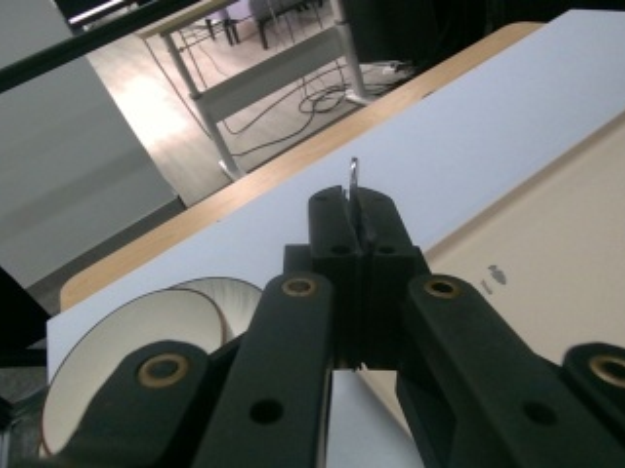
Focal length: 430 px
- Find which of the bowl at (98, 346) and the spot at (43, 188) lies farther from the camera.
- the spot at (43, 188)
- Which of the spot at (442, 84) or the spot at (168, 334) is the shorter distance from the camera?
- the spot at (168, 334)
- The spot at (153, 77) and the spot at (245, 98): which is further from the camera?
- the spot at (153, 77)
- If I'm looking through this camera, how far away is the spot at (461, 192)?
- 39.0 centimeters
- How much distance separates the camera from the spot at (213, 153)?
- 233.8 centimeters
